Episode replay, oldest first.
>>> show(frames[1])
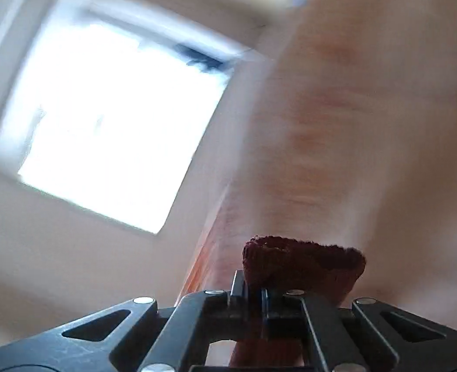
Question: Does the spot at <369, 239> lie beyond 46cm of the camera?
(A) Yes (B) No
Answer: B

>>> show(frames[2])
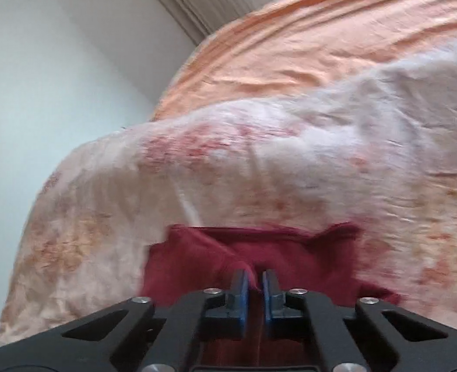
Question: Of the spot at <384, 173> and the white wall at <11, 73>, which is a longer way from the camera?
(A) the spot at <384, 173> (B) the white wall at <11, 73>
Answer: B

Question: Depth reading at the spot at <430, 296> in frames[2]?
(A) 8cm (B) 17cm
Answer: B

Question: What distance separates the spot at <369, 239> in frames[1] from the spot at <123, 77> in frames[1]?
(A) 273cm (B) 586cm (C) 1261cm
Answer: A

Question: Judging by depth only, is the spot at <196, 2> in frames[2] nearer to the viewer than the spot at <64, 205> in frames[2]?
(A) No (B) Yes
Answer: A

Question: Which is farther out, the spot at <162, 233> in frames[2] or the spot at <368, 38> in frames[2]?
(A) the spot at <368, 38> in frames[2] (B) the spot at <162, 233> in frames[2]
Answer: A

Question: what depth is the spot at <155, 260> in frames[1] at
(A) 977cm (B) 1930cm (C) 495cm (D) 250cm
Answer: D

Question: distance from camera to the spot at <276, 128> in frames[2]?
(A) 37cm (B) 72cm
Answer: A

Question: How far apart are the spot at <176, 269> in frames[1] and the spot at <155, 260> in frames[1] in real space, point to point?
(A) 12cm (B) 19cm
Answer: B

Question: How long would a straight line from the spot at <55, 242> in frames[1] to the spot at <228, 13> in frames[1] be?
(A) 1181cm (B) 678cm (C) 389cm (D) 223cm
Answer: D

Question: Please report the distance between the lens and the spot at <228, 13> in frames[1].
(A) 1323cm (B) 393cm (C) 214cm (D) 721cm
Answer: C

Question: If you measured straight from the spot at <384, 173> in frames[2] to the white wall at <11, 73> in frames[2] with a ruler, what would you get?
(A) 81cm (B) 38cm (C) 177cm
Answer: C

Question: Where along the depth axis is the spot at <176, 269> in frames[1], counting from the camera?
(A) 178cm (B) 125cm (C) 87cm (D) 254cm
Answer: D

